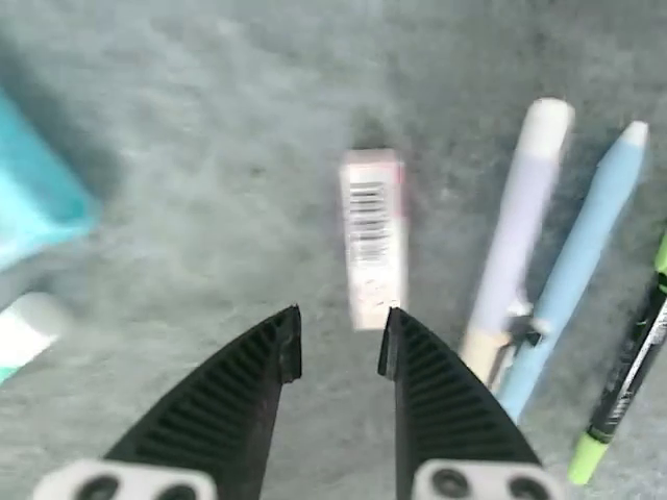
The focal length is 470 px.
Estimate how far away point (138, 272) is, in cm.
17.6
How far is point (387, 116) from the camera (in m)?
0.145
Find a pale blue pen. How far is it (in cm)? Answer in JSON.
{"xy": [581, 256], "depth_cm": 15.6}
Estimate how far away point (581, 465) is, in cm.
20.2
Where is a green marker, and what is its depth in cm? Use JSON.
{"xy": [625, 380], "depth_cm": 17.6}
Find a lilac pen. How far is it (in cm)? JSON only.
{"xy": [521, 225], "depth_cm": 14.9}
